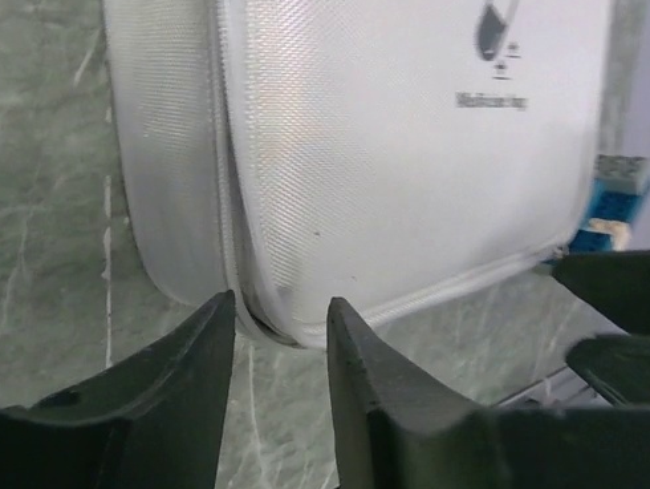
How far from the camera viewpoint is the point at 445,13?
0.640 ft

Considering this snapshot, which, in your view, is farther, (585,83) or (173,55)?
(585,83)

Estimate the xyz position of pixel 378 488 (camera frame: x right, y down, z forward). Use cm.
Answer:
(0.6, 2.6, 5.5)

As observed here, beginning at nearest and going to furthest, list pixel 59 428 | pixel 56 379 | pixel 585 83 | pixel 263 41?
1. pixel 59 428
2. pixel 263 41
3. pixel 56 379
4. pixel 585 83

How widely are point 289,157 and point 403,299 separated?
90 mm

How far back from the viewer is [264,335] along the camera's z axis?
176 millimetres

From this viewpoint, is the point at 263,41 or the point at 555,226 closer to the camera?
the point at 263,41

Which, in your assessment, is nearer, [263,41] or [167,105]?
[263,41]

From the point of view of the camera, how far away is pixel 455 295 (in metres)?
0.251

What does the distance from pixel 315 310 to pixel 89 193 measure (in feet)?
0.354

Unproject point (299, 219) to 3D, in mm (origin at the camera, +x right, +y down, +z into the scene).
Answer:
(-9, -8, 169)

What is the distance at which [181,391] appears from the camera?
8.5 centimetres

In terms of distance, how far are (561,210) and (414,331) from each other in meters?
0.139

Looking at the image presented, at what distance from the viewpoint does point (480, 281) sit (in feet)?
0.863

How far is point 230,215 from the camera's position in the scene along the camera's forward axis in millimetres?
155

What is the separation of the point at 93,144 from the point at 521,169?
19.8cm

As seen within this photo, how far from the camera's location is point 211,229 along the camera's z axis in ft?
0.545

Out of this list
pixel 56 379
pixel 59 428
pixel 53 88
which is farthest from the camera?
pixel 56 379

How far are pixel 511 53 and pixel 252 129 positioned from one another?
5.44 inches

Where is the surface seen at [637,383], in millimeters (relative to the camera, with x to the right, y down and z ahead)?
(112, 50, 191)

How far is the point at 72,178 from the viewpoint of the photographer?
0.671 ft

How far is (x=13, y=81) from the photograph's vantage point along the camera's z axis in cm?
18.4

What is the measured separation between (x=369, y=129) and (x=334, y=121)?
16 mm
